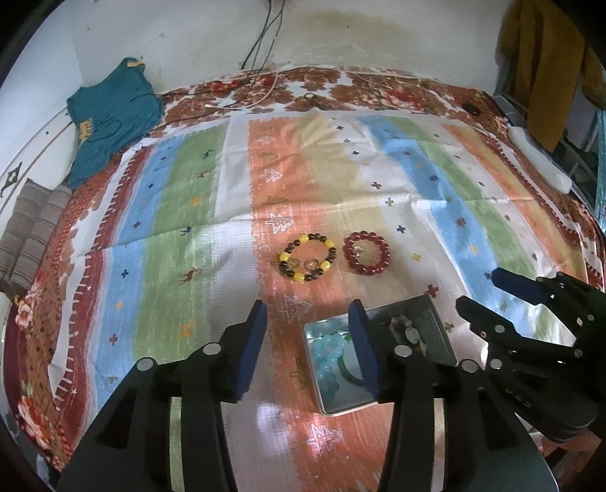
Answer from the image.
I need the actual distance from the spot at pixel (289, 123) to the spot at pixel (335, 304), not the on-screen one.
[1] 68.9 cm
[2] 140.3 cm
[3] 98.3 cm
[4] 48.3 cm
4

Quick one: how much further out is the spot at pixel (289, 123) than the spot at pixel (290, 217)?
[1] 19.0 cm
[2] 2.4 cm
[3] 9.6 cm
[4] 4.8 cm
1

I want to know how far the spot at pixel (217, 143) is from the camera.
[1] 32.7 cm
[2] 21.8 cm
[3] 49.1 cm
3

Which is further into the scene, the spot at pixel (279, 341) or the spot at pixel (279, 231)?
[1] the spot at pixel (279, 231)
[2] the spot at pixel (279, 341)
1

Work out how far the spot at pixel (335, 304) is from the camera's viewpoint.
[1] 47.0 cm
[2] 28.4 cm
2

Distance between the spot at pixel (279, 231) and the spot at pixel (290, 217) please
[1] 4.6 cm
[2] 3.1 cm
2

Compute the depth of the spot at pixel (381, 222) in camera coordinates.
[1] 35.9 cm
[2] 23.0 cm
1

